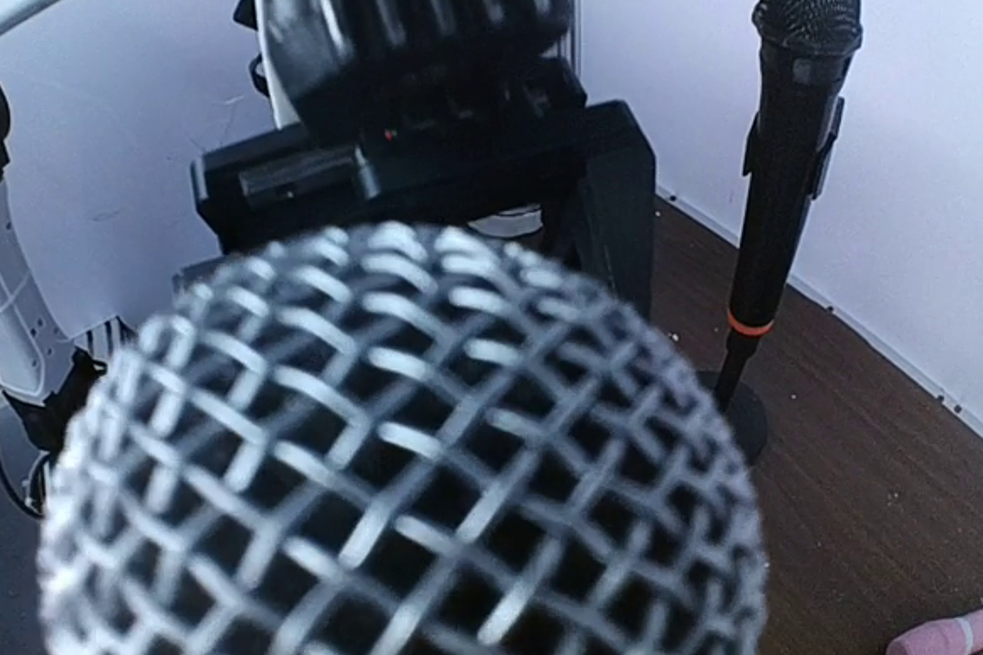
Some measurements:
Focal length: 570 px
Input: you're the gripper. is the small black microphone at [806, 17] less than 50 centimeters from your fingertips? (Y/N)
Output: Y
